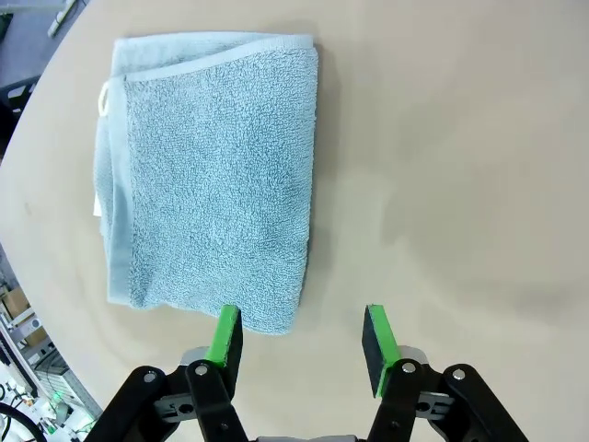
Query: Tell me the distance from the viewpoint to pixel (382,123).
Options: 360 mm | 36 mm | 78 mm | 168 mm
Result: 168 mm
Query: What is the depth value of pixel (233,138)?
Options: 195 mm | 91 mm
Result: 195 mm
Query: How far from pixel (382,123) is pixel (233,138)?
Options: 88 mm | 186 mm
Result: 88 mm
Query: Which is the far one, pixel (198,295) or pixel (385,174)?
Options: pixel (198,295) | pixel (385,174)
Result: pixel (198,295)
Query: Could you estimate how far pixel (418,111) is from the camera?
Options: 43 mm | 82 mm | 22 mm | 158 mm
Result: 158 mm
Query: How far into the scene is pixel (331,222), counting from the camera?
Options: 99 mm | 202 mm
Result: 202 mm
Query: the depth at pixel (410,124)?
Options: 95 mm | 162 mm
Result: 162 mm
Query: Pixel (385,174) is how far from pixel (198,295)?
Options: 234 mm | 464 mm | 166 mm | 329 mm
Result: 166 mm
